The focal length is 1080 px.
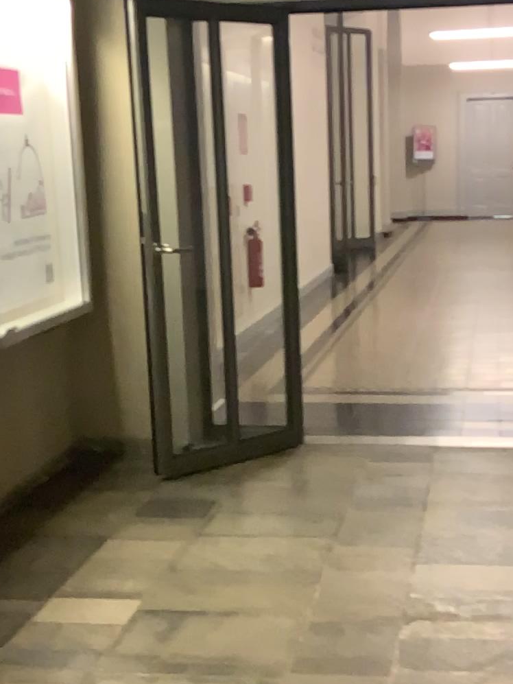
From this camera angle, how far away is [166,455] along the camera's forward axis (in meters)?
5.03

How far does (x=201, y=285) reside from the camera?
198 inches

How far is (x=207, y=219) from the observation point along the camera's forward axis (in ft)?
16.5

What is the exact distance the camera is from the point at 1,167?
14.1 ft

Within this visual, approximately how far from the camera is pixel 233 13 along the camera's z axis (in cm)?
487

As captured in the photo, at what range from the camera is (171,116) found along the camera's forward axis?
15.3 ft

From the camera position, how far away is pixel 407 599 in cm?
355

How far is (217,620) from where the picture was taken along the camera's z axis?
350 centimetres

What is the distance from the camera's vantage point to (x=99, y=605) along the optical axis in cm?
369
